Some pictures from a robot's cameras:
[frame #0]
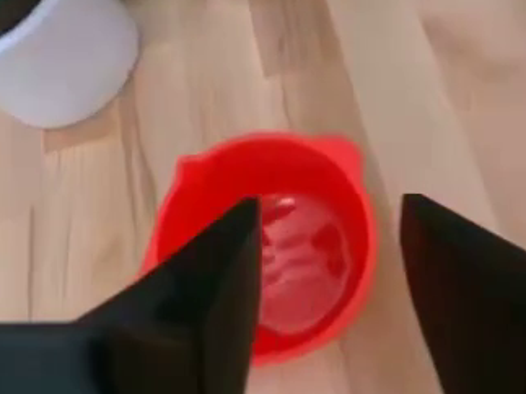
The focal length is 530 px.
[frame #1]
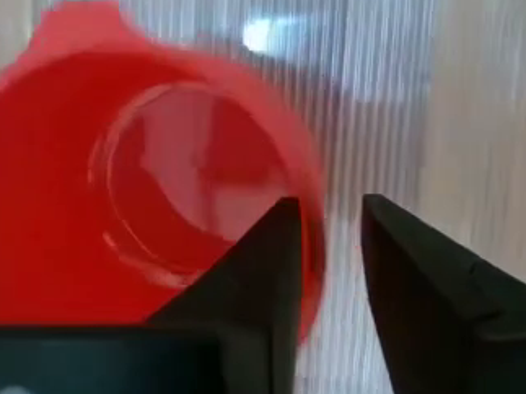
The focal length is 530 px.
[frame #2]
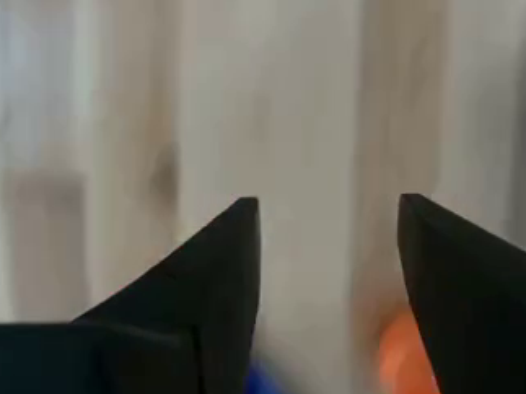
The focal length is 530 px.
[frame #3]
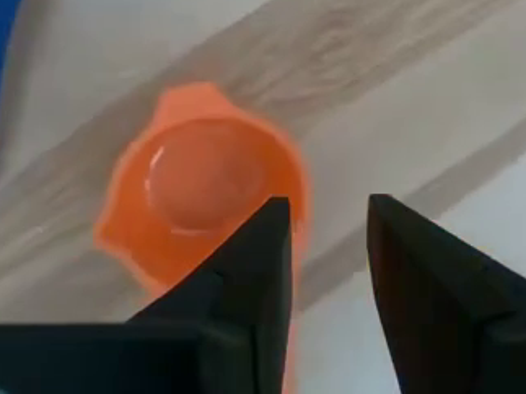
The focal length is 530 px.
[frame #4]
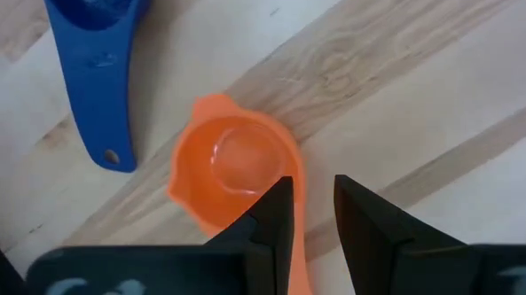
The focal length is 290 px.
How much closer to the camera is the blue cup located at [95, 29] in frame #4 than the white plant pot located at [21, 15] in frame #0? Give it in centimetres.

10cm

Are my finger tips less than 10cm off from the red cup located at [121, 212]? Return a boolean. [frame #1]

true

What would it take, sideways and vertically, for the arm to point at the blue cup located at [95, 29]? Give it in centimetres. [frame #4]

left by 10cm and up by 6cm

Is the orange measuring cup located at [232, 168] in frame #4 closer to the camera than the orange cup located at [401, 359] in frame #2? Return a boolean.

true

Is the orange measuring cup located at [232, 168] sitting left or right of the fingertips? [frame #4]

left

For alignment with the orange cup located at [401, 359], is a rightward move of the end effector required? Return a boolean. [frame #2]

true

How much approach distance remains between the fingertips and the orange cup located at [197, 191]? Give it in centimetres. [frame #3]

7cm

